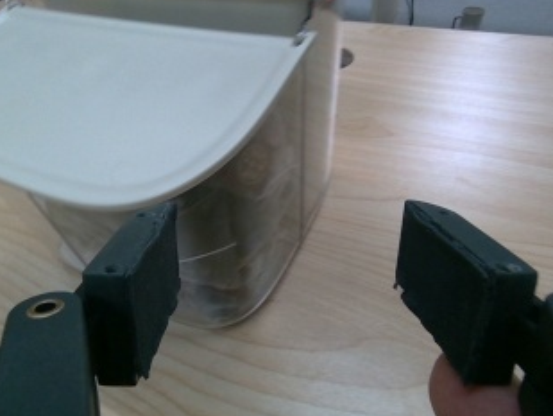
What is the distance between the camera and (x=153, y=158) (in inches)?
4.81

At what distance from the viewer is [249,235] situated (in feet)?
0.53

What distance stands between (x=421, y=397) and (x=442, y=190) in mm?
128

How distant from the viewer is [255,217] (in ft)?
0.52

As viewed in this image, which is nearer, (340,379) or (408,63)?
(340,379)

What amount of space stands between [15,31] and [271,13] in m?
0.12

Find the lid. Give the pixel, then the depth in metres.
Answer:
[101, 99], 0.141 metres

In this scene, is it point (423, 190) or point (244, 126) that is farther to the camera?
point (423, 190)

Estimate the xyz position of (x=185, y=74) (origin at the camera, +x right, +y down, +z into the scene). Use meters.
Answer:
(-0.034, -0.050, 0.144)

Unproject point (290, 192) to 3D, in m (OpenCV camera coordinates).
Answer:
(0.006, -0.007, 0.182)

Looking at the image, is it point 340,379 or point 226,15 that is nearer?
point 226,15

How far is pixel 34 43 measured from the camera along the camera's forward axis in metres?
0.17

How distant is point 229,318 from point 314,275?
53 mm

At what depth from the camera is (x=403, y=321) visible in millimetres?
195

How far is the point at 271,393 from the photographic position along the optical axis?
176 mm

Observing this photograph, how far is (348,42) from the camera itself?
0.39 m

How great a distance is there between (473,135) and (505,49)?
13.5 cm

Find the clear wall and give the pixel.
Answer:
(255, 225)

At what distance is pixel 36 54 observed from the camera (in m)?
0.16
